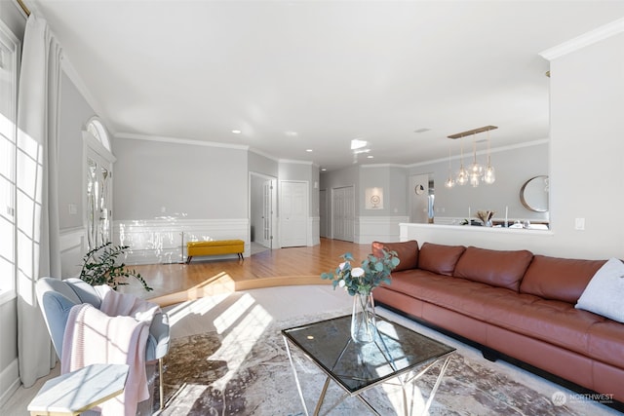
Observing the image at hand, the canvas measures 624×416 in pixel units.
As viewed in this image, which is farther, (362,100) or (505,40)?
(362,100)

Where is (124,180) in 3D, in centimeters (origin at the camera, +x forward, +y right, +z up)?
(582, -366, 53)

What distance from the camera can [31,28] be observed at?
217cm

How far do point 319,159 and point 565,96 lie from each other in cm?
599

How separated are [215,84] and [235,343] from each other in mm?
2880

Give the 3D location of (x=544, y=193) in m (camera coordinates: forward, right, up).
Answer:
(6.32, 4.93, 0.31)

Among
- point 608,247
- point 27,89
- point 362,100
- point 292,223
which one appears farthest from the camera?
point 292,223

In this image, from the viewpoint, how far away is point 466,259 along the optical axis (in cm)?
332

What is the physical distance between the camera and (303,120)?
495cm

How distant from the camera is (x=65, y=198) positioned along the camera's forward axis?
3.10m

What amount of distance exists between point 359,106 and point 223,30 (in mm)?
2300

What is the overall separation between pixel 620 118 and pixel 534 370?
2227 mm

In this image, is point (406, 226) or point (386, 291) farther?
point (406, 226)

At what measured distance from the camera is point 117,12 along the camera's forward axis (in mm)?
2289

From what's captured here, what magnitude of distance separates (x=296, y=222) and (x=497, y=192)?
516 cm

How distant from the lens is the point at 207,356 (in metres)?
2.48

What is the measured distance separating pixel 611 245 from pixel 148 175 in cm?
688

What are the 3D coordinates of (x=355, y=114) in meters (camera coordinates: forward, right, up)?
(4.68, 0.68, 1.47)

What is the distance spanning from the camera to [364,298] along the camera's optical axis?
6.19 feet

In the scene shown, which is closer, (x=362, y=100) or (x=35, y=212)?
(x=35, y=212)

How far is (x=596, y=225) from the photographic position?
2.66 meters

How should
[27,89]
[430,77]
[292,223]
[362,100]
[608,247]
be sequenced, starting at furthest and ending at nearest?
[292,223]
[362,100]
[430,77]
[608,247]
[27,89]

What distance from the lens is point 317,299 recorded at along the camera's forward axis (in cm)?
408
